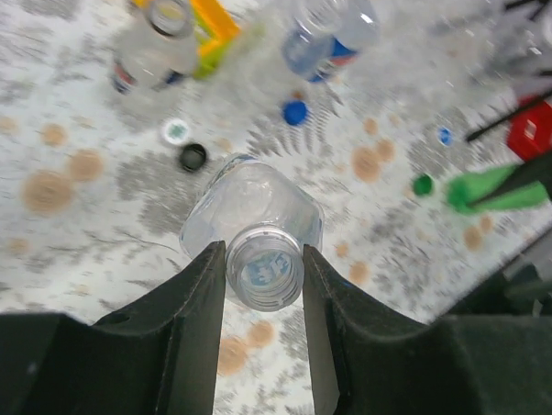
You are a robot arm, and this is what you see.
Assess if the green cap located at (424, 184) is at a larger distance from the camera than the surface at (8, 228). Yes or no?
Yes.

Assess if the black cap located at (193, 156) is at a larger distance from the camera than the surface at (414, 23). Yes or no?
No.

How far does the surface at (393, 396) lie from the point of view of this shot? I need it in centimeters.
Approximately 5.0 centimeters.

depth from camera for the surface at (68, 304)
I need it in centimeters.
Close to 31.8 centimeters.

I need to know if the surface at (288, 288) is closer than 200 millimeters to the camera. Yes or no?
Yes.

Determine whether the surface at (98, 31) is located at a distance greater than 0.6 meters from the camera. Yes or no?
No.

